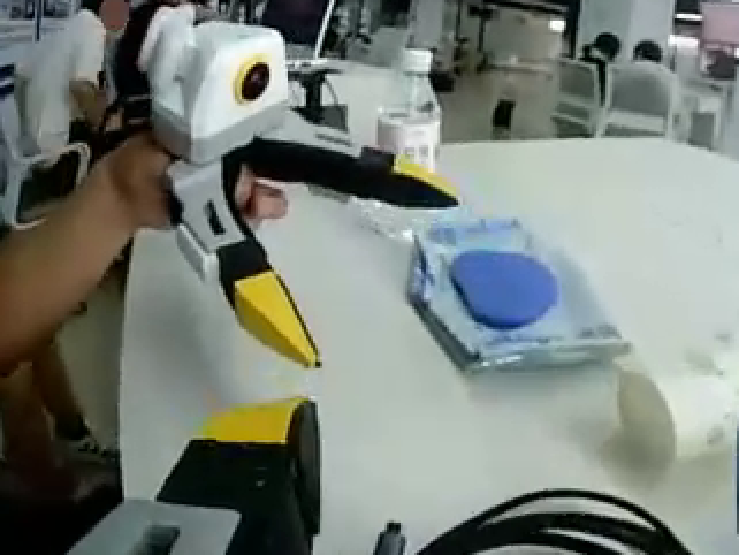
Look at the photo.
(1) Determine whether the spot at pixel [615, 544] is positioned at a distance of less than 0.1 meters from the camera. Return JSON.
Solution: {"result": false}
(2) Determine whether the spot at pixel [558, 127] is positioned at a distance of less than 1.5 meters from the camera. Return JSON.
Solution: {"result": false}
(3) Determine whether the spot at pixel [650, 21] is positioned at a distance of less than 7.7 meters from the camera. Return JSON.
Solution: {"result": true}
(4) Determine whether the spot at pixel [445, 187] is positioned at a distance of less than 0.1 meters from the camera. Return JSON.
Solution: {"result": false}
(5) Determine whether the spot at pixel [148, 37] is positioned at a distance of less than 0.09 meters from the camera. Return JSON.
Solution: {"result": false}
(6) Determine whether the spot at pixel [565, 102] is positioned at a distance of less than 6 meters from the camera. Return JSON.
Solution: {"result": true}
